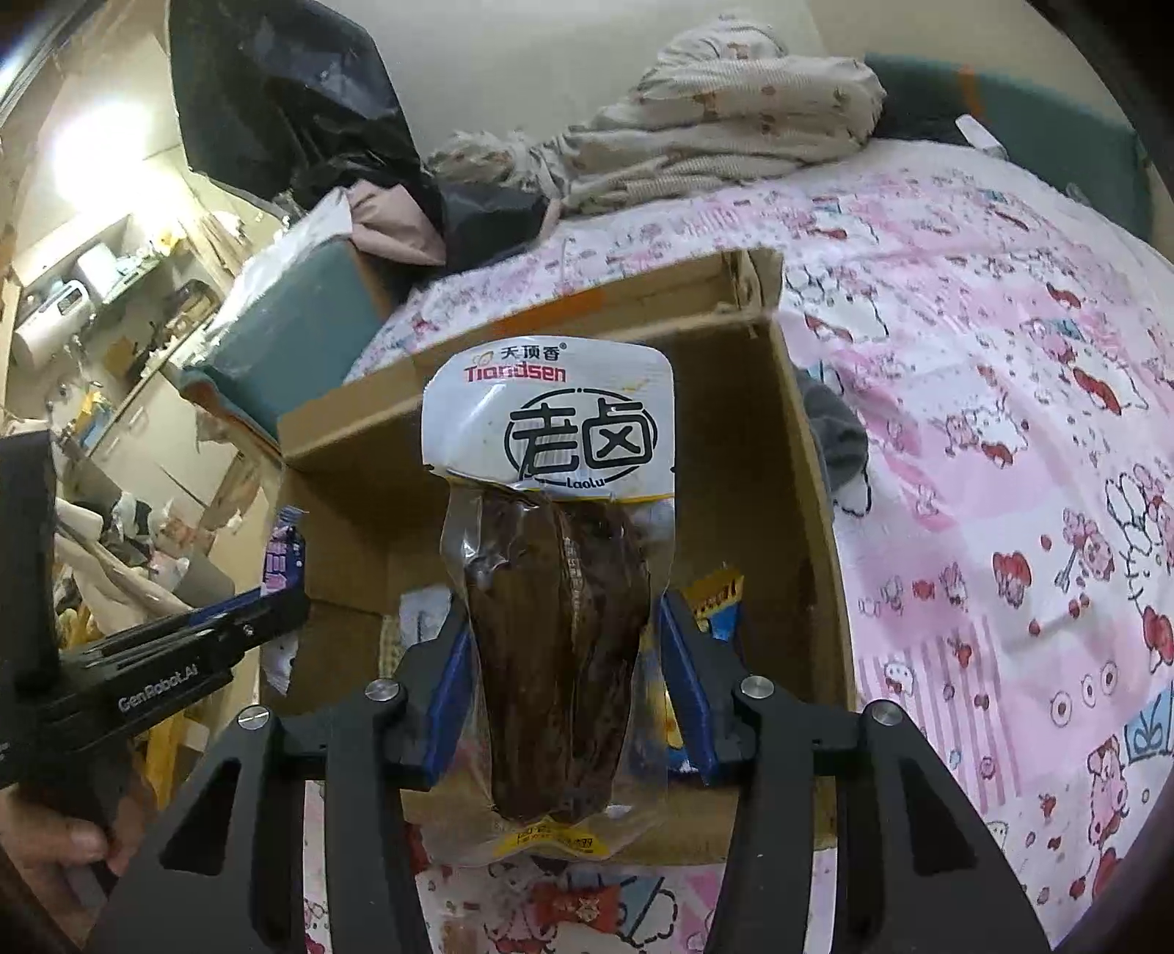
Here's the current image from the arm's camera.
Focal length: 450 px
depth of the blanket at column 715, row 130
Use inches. About 23.6 in from the camera.
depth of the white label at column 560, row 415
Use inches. About 4.1 in from the camera.
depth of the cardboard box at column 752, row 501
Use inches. About 8.5 in from the camera.
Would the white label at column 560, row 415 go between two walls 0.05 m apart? Yes.
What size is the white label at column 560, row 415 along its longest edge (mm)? 61 mm end to end.
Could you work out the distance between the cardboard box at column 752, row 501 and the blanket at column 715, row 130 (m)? I get 0.781 m.
